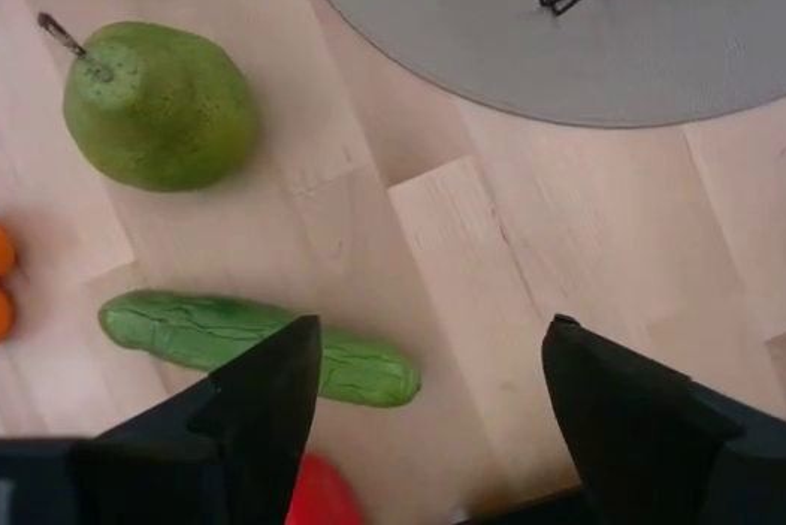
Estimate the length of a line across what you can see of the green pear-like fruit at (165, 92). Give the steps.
Physical size ≈ 6.9 cm
Edge pixels: (142, 187), (181, 30)
Size in the image = √((181 - 142)² + (187 - 30)²) = 162 px
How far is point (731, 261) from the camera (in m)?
0.23
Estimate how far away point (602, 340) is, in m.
0.09
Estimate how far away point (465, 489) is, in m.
0.26
